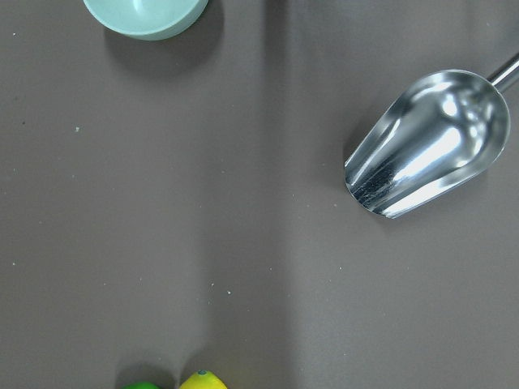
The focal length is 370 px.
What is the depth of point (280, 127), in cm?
38.6
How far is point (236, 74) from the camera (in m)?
0.393
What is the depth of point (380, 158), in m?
0.352
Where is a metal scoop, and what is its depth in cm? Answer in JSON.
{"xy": [443, 131], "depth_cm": 34.0}
